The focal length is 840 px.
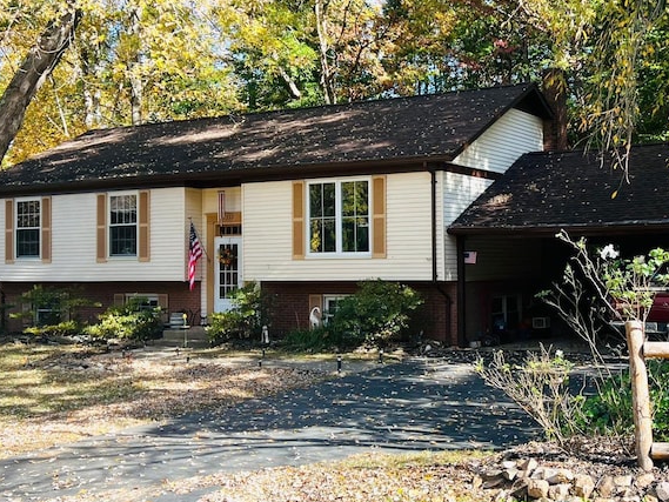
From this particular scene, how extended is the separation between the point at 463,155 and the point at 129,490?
42.7 ft

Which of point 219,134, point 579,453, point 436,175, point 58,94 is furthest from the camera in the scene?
point 58,94

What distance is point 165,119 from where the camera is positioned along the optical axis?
134ft

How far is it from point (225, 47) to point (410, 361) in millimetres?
18424

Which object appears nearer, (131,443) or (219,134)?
(131,443)

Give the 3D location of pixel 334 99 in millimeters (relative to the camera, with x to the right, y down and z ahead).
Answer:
(44, -6044, 33719)

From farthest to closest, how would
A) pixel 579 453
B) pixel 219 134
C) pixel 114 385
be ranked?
pixel 219 134 > pixel 114 385 > pixel 579 453

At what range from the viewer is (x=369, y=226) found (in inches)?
756

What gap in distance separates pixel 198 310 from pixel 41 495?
14399 mm

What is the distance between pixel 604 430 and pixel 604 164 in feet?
42.7

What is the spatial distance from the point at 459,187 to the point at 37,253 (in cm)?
1282

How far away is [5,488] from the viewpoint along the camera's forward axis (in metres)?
8.13

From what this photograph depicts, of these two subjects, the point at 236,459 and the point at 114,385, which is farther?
the point at 114,385

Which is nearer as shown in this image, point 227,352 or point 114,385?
point 114,385

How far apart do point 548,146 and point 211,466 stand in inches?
709

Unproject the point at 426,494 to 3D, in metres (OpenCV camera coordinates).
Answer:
(0.75, 1.98, 6.83)

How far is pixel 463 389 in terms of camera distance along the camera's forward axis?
1259cm

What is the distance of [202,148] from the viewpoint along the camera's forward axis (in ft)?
77.2

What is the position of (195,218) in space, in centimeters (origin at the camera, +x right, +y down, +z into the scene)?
(-353, -86, 2237)

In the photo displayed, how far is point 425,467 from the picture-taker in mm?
7785

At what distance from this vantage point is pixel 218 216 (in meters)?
22.4

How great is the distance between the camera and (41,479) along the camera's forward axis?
838 cm

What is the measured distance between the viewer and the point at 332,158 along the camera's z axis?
19431 mm
